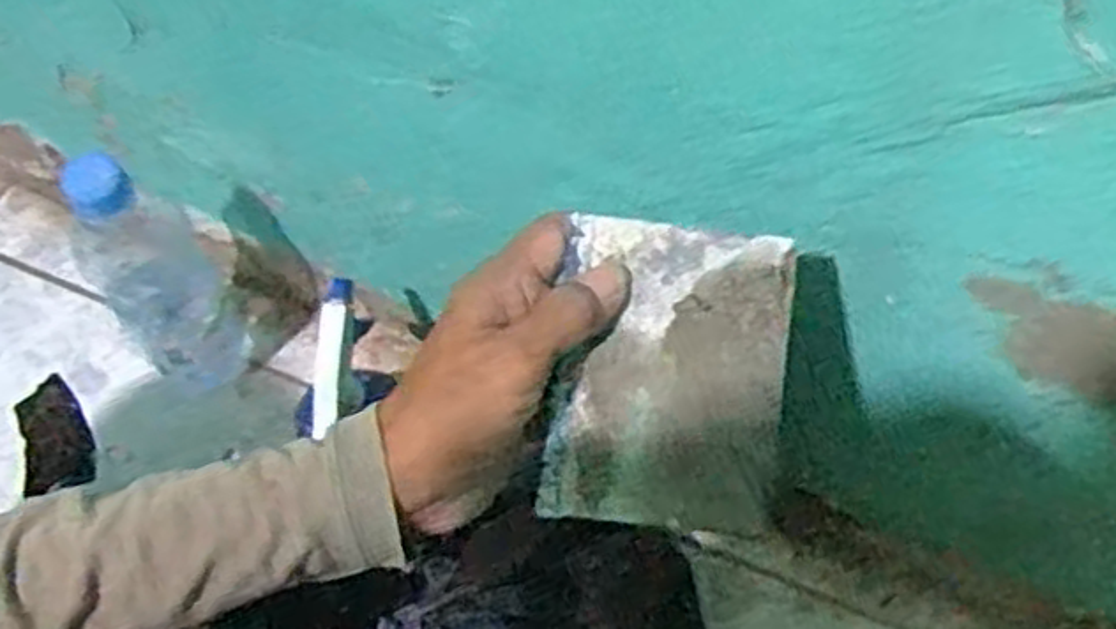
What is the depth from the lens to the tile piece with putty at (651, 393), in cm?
43.9
